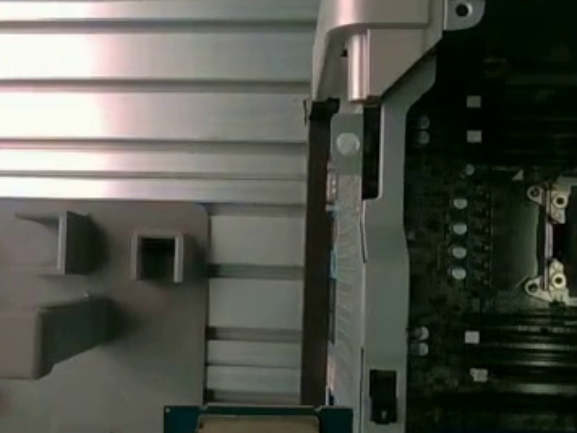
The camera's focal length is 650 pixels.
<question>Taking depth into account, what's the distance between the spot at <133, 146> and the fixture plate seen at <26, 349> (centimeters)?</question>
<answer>Roughly 18.6 cm.</answer>
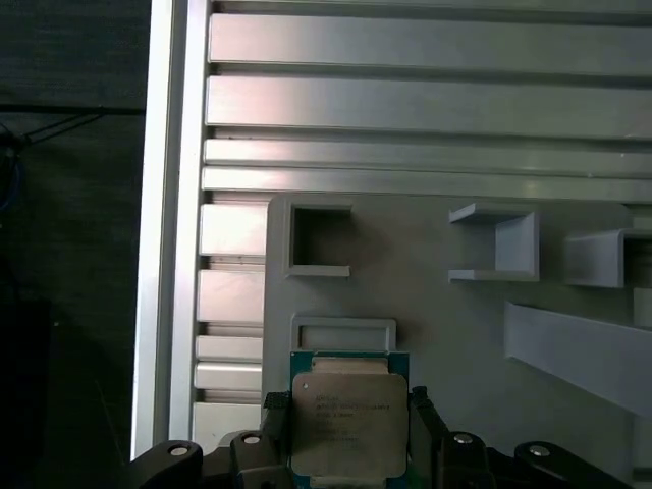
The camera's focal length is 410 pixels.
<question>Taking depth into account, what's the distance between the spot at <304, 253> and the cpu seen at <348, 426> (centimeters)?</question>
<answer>Roughly 10.9 cm.</answer>
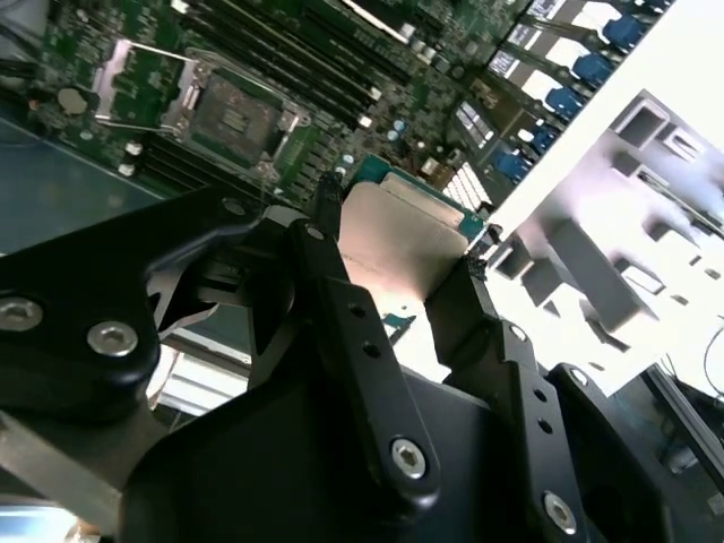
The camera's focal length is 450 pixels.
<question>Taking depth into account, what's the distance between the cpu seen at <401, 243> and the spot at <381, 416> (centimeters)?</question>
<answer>Roughly 8.2 cm.</answer>
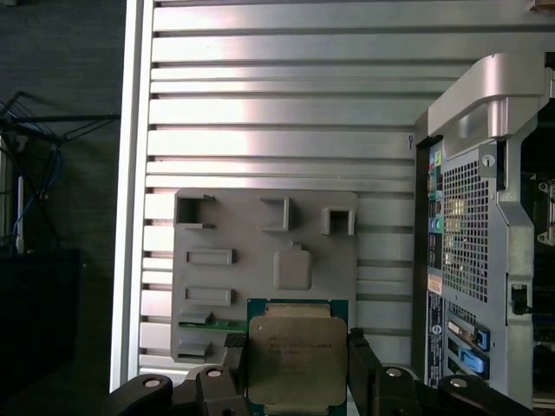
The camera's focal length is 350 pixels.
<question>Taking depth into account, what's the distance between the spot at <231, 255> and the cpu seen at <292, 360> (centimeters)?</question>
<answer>Roughly 25.6 cm.</answer>
